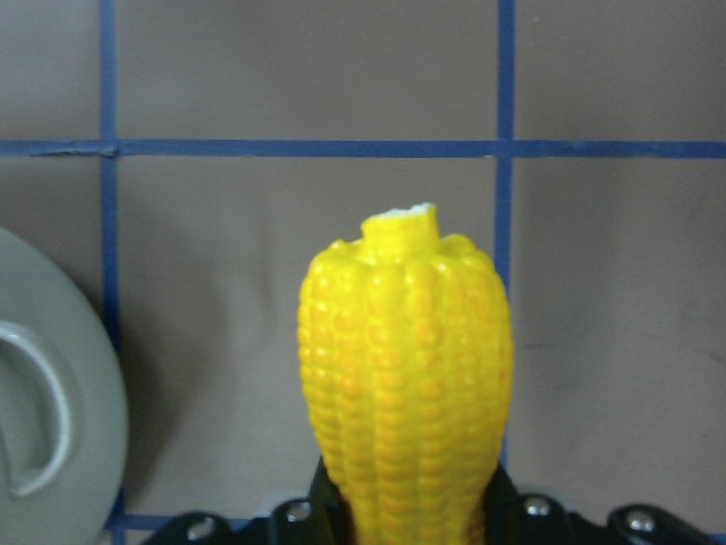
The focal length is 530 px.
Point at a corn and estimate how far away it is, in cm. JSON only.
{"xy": [404, 335], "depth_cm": 10.9}
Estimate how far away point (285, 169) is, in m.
0.338
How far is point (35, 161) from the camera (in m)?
0.357
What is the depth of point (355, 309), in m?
0.112
